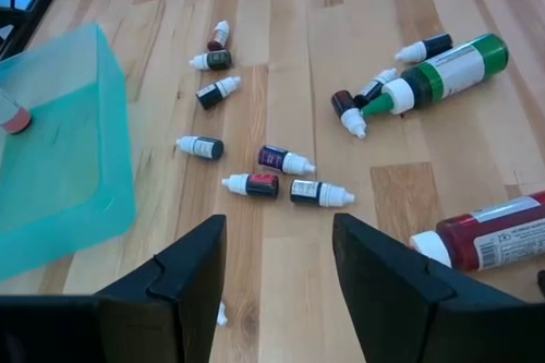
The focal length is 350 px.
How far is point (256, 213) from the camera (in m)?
0.29
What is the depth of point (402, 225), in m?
0.26
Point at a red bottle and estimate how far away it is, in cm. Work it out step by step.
Position in the image: (539, 222)
Opposite edges: (496, 206), (511, 260)
Size in the image = sqrt((511 - 496)**2 + (260 - 206)**2) = 56 px
True size ~ 3.3 cm
Depth = focal length * true size / size in the image = 350 * 3.3 / 56 = 20.6 cm
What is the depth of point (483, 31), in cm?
33.3
